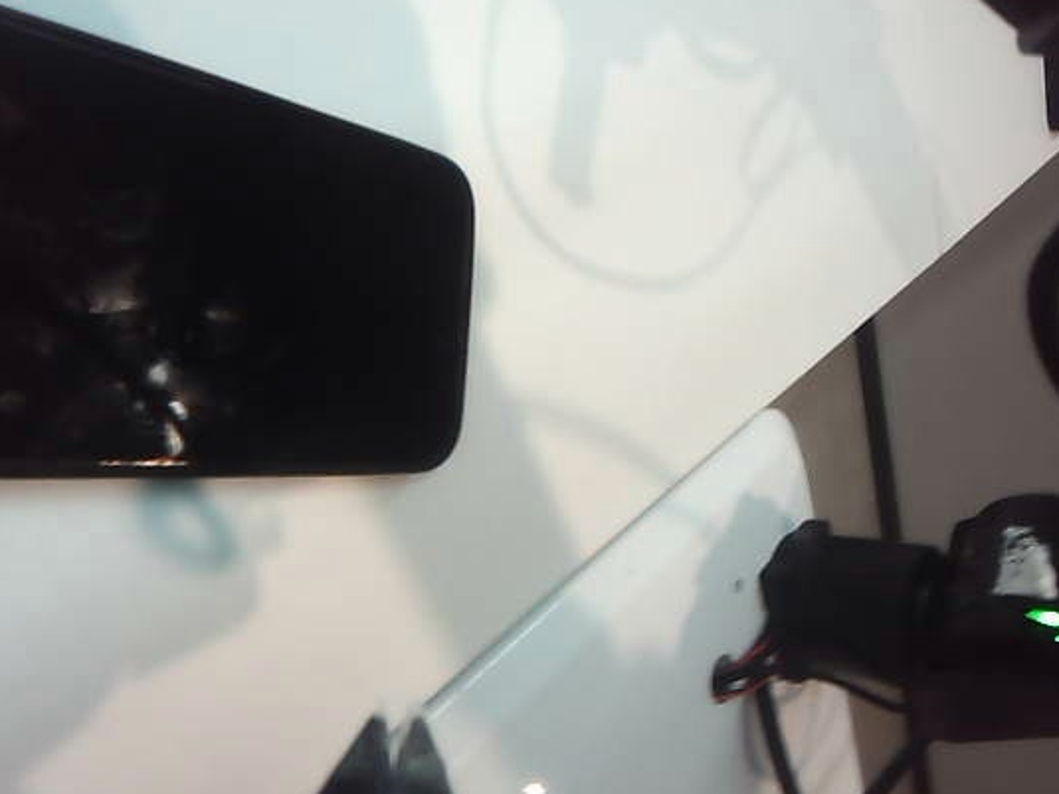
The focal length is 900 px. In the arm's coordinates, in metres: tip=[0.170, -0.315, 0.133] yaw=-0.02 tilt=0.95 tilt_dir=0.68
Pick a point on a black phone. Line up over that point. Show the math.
Black phone: at (135, 262)
Spot straight below the gripper: (17, 607)
Gap right in the picture ≈ 0.013 m
Gap up in the picture ≈ 0.064 m
Picture right, in the arm's axes = (cos(yaw), sin(yaw)) = (cos(-0.02), sin(-0.02)) = (1.000, -0.020)
Picture up, in the arm's axes = (-sin(yaw), cos(yaw)) = (0.020, 1.000)
Move = gap right × picture right + gap up × picture up = 0.013 × (1.000, -0.020) + 0.064 × (0.020, 1.000) = (0.014, 0.064) m
New position = tip + move = (0.170, -0.315) + (0.014, 0.064) = (0.184, -0.251) m
Length of the move = √(0.014² + 0.064²) = 0.066 m
Lined up to begin with (within 0.02 m)? 0.066 ≥ 0.02, so no
